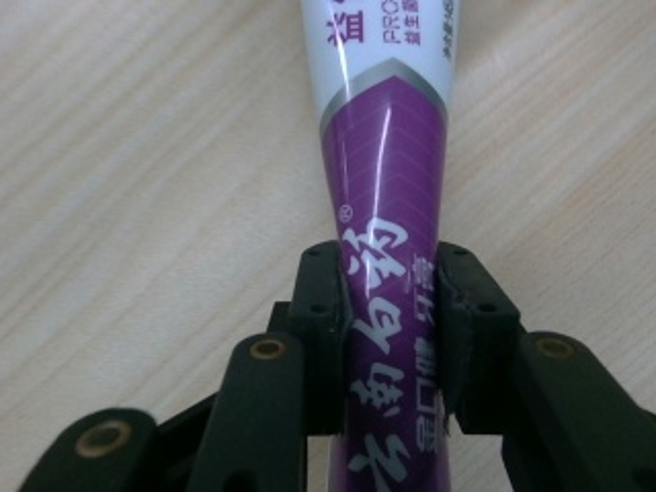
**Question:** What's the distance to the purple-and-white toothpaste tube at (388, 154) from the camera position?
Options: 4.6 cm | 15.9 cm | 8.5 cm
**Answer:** 8.5 cm

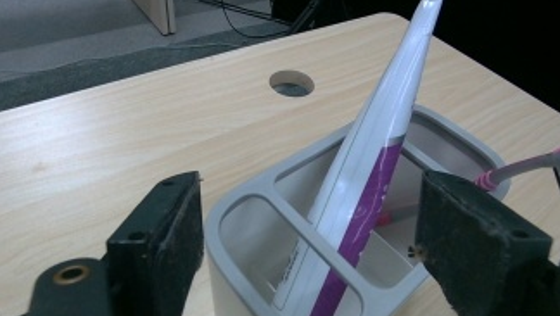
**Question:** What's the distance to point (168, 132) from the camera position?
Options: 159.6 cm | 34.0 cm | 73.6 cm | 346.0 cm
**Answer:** 34.0 cm

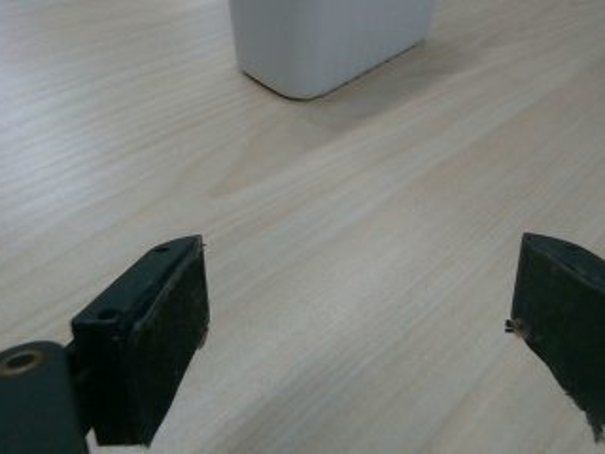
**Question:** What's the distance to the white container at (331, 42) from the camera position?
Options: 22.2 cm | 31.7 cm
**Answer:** 22.2 cm

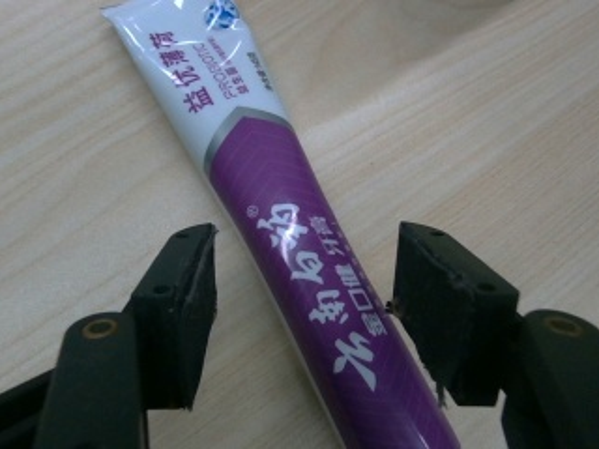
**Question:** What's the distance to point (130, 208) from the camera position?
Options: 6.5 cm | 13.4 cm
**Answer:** 13.4 cm

